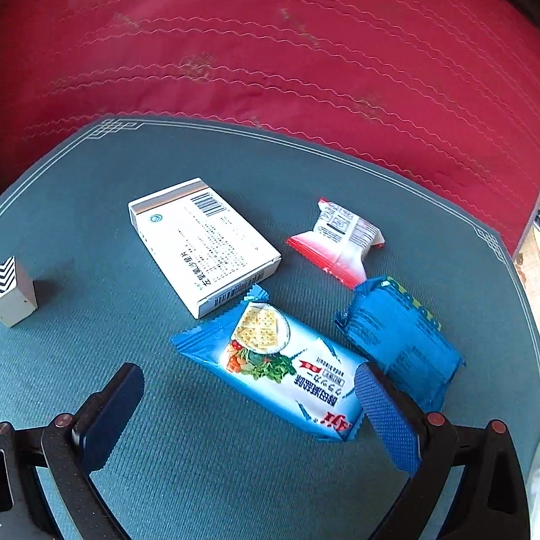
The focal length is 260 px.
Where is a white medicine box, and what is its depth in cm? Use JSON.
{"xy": [203, 247], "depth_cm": 15.6}
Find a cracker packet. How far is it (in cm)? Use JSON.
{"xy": [283, 368], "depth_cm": 12.1}
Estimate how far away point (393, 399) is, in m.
0.076
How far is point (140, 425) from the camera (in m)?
0.113
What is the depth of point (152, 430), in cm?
11.2
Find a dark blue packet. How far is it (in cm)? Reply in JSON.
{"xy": [396, 343], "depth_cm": 13.5}
